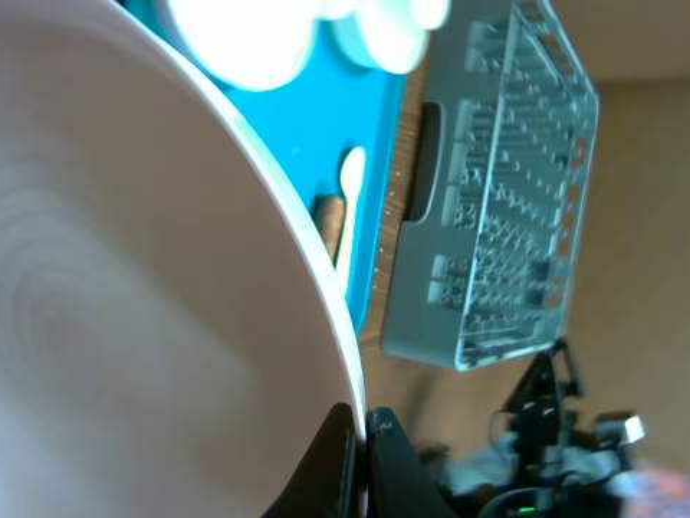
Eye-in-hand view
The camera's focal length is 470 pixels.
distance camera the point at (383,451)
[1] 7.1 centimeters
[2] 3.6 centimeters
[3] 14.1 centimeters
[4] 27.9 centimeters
[1]
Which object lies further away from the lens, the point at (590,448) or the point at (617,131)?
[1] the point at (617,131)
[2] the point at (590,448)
[1]
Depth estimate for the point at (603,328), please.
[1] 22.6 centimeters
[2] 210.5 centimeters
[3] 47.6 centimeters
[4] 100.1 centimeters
[4]
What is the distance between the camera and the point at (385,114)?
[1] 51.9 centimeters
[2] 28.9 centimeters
[1]
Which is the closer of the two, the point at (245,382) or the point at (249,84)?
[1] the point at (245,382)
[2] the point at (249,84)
[1]
